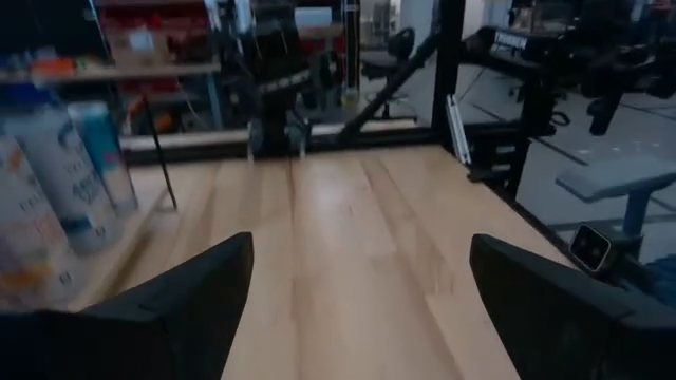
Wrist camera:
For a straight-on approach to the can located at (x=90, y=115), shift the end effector 29.7cm left and 0.7cm up.
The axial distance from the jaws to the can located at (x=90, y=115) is 29.6cm.
